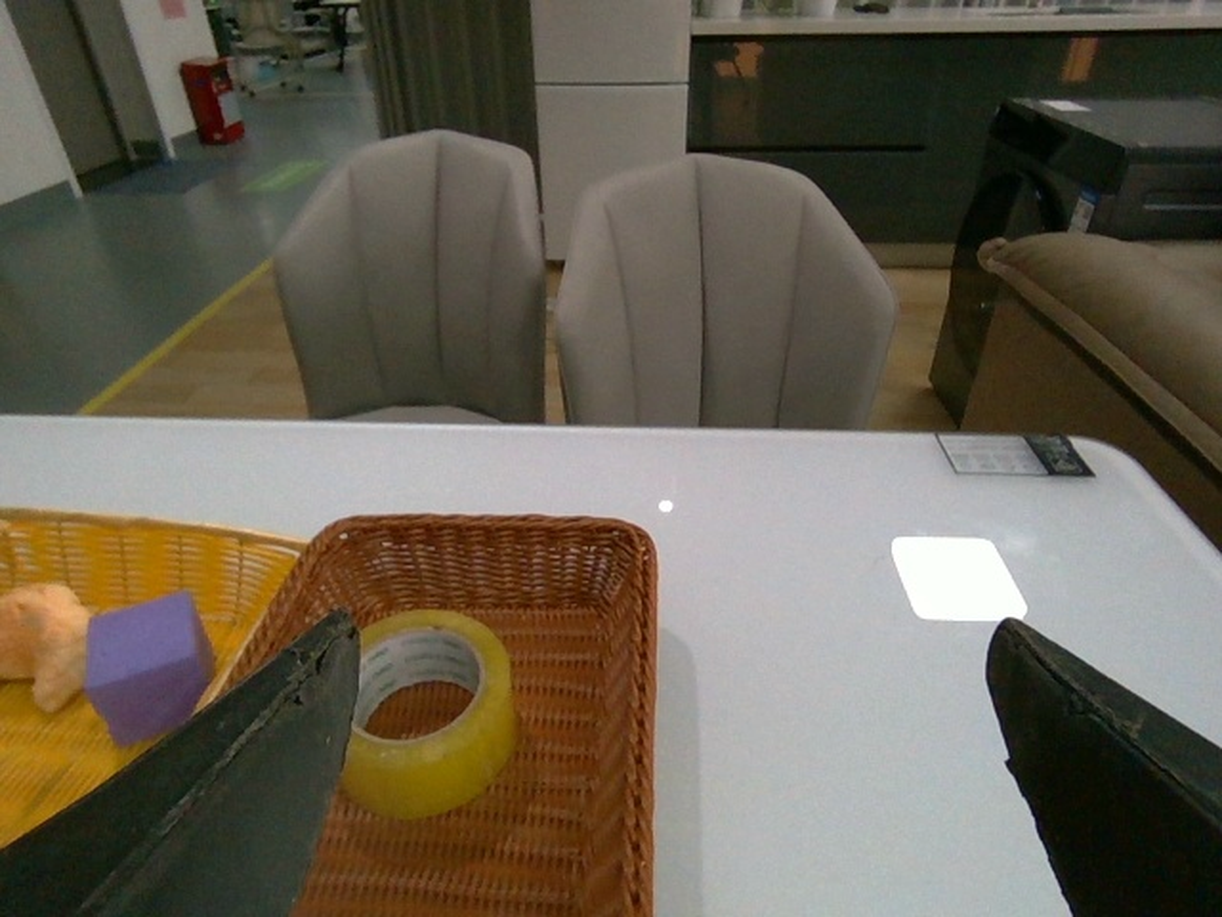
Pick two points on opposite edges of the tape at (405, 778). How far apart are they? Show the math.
True span ≈ 12.2 cm
Edges: (421, 817), (449, 611)
Span in pixels = √((449 − 421)² + (817 − 611)²) = 208 px
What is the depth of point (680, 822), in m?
0.432
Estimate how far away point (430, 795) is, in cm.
40.8
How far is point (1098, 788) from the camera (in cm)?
7.9
